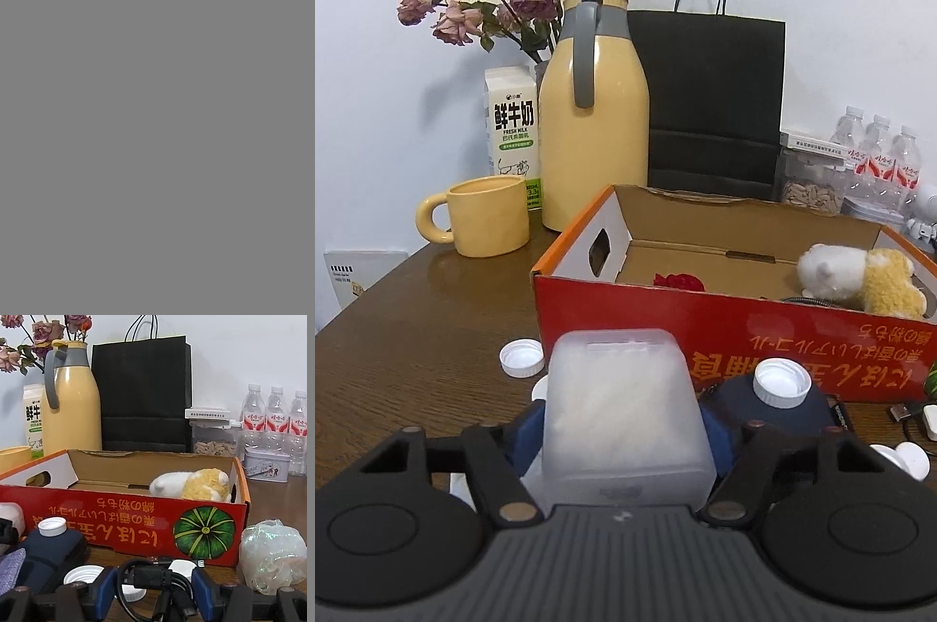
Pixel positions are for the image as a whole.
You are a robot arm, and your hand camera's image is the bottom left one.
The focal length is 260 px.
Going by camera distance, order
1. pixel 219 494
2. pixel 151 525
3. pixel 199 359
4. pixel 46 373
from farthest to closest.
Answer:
1. pixel 199 359
2. pixel 46 373
3. pixel 219 494
4. pixel 151 525

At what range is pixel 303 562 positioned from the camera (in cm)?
17.9

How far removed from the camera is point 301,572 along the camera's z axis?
18.4 cm

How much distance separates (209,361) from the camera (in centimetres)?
65.5

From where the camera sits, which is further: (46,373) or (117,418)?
(117,418)

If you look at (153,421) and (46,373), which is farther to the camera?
(153,421)

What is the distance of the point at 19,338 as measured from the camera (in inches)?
30.66

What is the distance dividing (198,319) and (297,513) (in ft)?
1.822

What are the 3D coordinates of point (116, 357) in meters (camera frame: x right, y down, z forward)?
(-0.092, -0.283, 0.617)

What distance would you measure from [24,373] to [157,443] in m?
0.410

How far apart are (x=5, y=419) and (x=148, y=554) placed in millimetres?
869

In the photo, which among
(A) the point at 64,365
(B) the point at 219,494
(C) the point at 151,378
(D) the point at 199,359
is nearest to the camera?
(B) the point at 219,494

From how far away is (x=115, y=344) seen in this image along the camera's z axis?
2.008 ft

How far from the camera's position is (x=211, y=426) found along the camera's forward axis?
1.829ft

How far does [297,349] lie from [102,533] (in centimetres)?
67.0

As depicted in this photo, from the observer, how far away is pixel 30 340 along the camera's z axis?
761mm

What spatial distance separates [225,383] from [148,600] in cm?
60.5

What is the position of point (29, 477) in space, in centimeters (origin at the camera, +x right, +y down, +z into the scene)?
(-19.7, 0.8, 38.4)

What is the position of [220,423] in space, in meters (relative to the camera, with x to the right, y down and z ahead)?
(0.142, -0.099, 0.546)

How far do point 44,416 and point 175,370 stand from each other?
304 mm

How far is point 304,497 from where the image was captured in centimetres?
45.4

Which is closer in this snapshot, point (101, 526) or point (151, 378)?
point (101, 526)

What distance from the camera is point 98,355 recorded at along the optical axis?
0.627 meters
